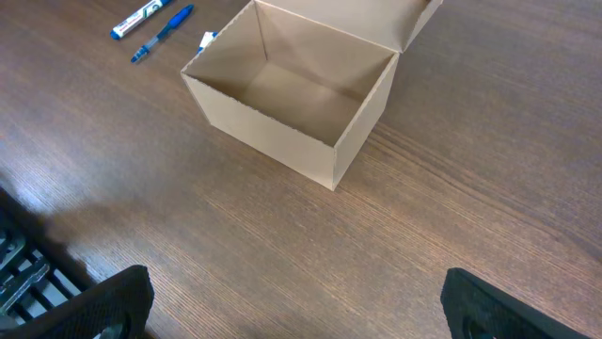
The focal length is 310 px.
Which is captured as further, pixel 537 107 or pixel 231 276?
pixel 537 107

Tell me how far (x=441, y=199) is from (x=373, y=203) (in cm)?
7.6

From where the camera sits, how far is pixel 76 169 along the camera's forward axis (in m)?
0.410

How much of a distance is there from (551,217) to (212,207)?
380 mm

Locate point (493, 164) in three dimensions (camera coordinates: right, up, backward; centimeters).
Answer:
(22.9, 0.5, -35.6)

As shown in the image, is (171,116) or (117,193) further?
(171,116)

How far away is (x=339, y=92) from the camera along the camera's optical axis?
42.1 centimetres

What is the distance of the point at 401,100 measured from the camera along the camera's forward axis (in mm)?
406

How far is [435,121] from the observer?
38.7 cm

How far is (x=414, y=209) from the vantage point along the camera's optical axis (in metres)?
0.344

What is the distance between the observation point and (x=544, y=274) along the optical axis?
0.303m

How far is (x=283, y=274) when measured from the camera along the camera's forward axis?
328 mm

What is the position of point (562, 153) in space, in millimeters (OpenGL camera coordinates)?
(309, 18, -354)

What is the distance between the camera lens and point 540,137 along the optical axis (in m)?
0.365

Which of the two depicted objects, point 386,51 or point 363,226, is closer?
point 386,51

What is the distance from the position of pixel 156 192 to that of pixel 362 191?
255 mm

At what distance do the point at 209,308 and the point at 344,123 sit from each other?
269 millimetres
